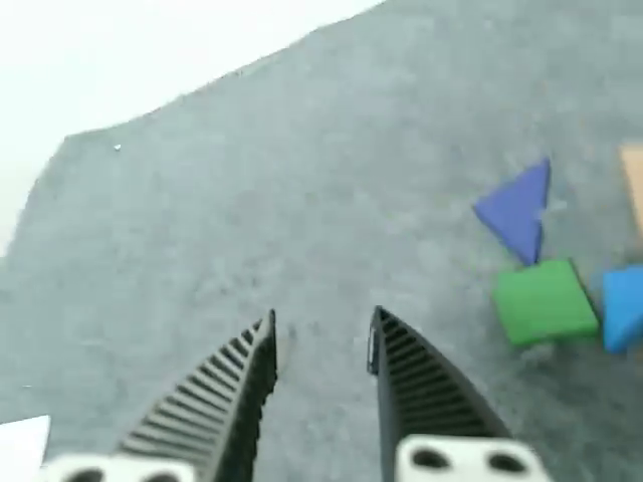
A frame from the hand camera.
Question: Depth reading at the spot at (515,39)? Answer in a sentence.
Answer: Seen from the camera, the spot at (515,39) lies at a depth of 0.304 m.

Question: Checking: how far is the spot at (522,325) from my camera right now? Answer in a sentence.
Answer: The picture puts the spot at (522,325) at a depth of 0.208 m.

Question: Please tell me the depth of the spot at (482,112) as seen from the camera. Answer in a sentence.
Answer: The distance between the lens and the spot at (482,112) is 0.287 m.

Question: Depth comparison between the spot at (347,169) and the spot at (158,426): which is farther? Answer in a sentence.
Answer: Depth comparison of the spot at (347,169) and the spot at (158,426): the farther is the spot at (347,169).

Question: Quick one: depth of the spot at (17,452)? Answer in a sentence.
Answer: From where the picture was taken, the spot at (17,452) is about 0.318 m away.

Question: Quick check: how far is the spot at (202,417) from the spot at (522,325)? Answer in a sentence.
Answer: The spot at (202,417) and the spot at (522,325) sit about 0.167 m from each other.

Question: Distance of the spot at (202,417) from the lens? Tell me briefly.
Answer: The spot at (202,417) is at a depth of 0.086 m.

